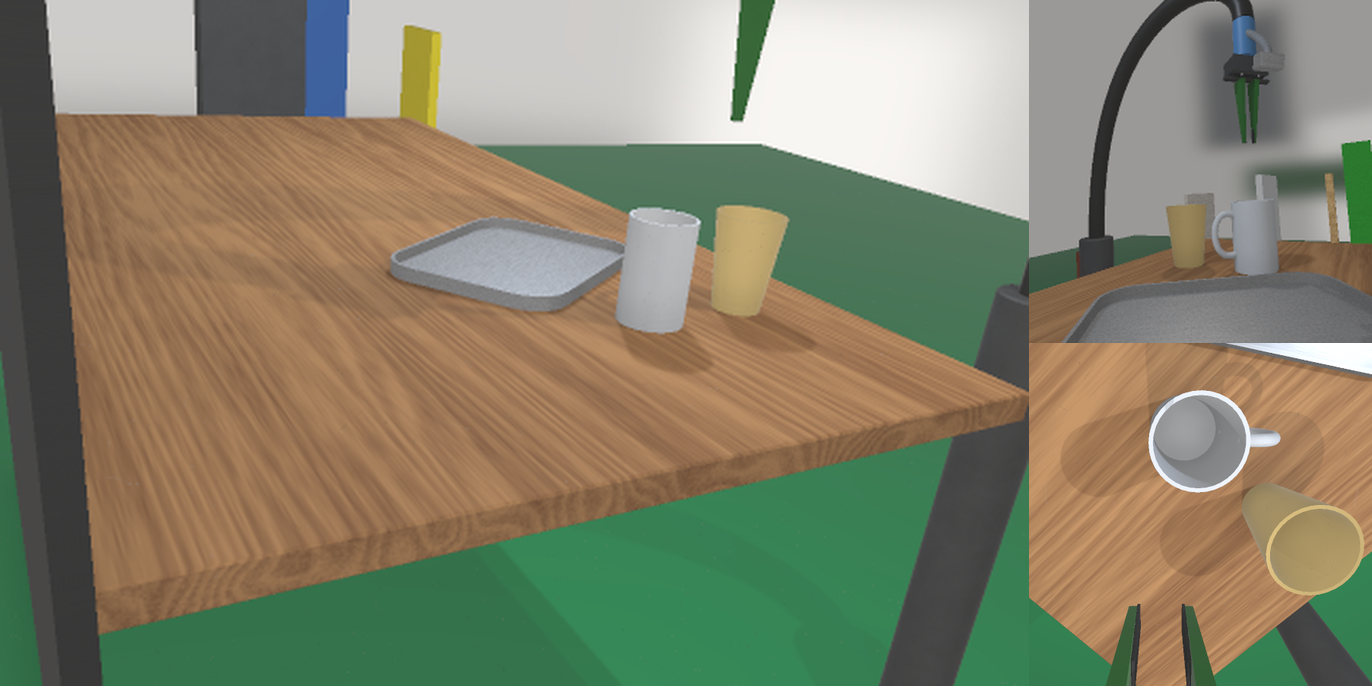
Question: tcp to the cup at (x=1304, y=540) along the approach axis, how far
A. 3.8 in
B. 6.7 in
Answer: B

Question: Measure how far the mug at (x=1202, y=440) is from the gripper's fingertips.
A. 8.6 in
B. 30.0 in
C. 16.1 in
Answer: A

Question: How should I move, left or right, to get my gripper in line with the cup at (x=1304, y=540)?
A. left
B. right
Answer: B

